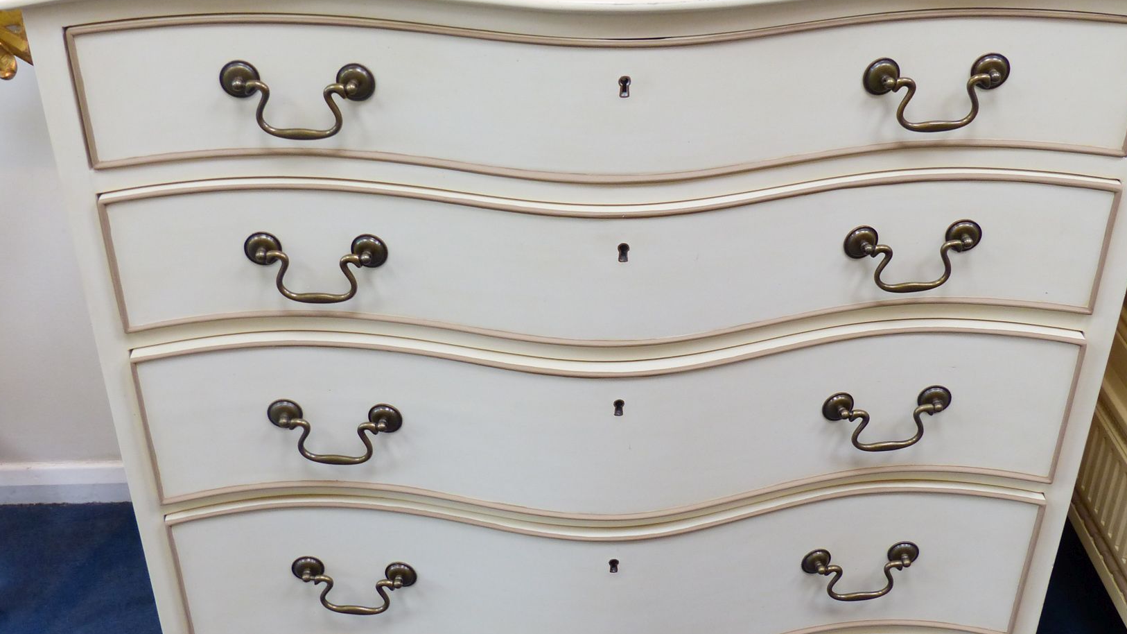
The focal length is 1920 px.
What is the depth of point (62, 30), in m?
1.472
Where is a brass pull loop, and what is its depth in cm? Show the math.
Pixel: (342, 87)
Opposite edges: (220, 87), (371, 96)
Span in pixels = √((371 - 220)² + (96 - 87)²) = 151 px
Physical span ≈ 11.7 cm
Depth = focal length · physical span / span in pixels = 1920 · 11.7 / 151 = 148.8 cm
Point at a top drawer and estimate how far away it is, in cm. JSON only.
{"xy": [605, 87], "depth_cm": 148.7}
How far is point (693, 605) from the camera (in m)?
1.758
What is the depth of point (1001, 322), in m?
1.648
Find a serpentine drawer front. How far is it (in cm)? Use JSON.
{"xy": [601, 257], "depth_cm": 155.9}
